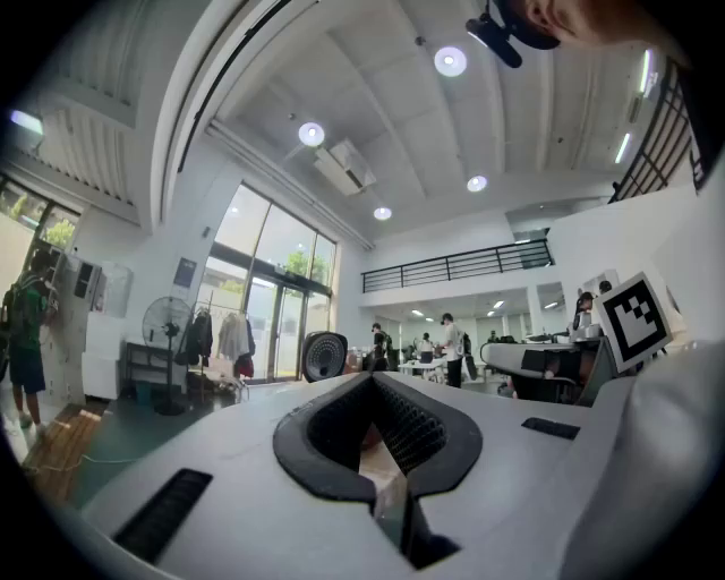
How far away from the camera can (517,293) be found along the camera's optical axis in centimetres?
407.7

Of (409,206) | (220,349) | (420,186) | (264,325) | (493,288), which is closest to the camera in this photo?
(220,349)

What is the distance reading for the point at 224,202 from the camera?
8.535 feet

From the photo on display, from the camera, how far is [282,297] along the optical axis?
12.756 feet

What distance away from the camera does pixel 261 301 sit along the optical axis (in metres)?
3.409

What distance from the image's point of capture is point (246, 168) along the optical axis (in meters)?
2.943

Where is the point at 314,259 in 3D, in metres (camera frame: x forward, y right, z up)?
(4.915, -1.596, 0.856)

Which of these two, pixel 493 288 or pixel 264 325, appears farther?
pixel 493 288

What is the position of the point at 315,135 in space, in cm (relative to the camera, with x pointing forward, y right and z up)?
(267.8, -105.7, 307.4)

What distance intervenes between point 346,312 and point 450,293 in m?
3.172

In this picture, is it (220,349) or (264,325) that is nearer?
(220,349)

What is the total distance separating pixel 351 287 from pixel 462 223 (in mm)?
4197

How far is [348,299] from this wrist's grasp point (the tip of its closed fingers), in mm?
5476

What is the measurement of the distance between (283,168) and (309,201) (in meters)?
1.099

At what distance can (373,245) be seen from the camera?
6.473 metres

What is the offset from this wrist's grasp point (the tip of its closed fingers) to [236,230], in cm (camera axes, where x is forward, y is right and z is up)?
(288.1, -278.3, 128.1)

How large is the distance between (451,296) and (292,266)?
4389 mm

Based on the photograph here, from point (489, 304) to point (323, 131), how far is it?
6596 mm

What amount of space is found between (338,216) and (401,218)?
249.1cm

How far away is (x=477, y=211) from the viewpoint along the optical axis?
4711 mm

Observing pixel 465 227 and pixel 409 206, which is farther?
pixel 409 206

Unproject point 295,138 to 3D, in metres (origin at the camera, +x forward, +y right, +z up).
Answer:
(3.253, -1.809, 3.716)

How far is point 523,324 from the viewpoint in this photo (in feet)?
20.878

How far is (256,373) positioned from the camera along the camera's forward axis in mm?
3025

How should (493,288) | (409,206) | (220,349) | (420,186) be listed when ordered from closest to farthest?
(220,349)
(493,288)
(420,186)
(409,206)

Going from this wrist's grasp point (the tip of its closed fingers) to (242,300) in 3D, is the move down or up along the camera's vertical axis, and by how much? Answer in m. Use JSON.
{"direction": "down", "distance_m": 0.188}

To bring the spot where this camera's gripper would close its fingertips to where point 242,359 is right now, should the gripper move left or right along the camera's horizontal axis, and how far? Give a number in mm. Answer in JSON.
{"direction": "left", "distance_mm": 2184}
